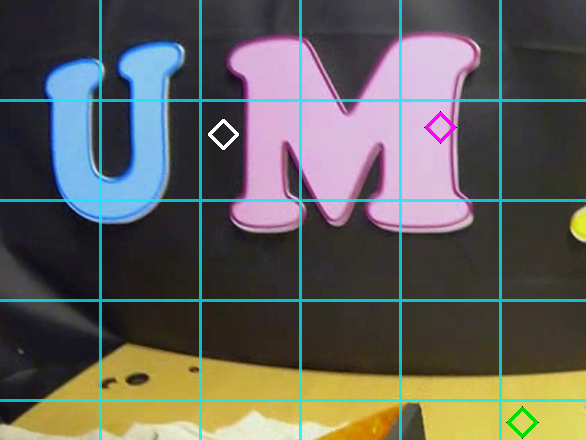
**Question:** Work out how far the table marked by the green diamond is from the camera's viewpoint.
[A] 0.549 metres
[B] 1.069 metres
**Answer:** [A] 0.549 metres

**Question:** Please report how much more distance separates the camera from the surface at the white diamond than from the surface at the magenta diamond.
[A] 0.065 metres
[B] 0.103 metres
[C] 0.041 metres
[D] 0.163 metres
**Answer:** [B] 0.103 metres

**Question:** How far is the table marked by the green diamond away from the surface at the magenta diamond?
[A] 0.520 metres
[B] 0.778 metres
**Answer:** [A] 0.520 metres

